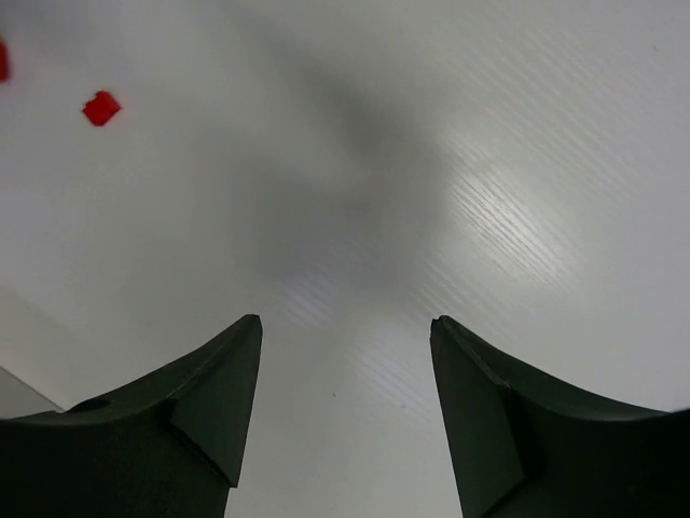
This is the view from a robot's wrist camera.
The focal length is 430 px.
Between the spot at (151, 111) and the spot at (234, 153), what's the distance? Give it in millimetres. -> Going straight from the spot at (151, 111) to the spot at (234, 153) covers 48 mm.
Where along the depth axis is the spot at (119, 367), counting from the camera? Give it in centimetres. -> From the lens, the spot at (119, 367) is about 26.2 cm away.
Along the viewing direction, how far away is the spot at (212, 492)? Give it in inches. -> The z-distance from the camera to the spot at (212, 492) is 3.8 in.
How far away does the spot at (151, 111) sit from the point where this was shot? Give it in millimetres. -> The estimated depth of the spot at (151, 111) from the camera is 216 mm.
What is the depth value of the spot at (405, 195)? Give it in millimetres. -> The spot at (405, 195) sits 214 mm from the camera.
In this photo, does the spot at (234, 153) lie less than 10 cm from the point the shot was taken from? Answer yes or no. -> No.
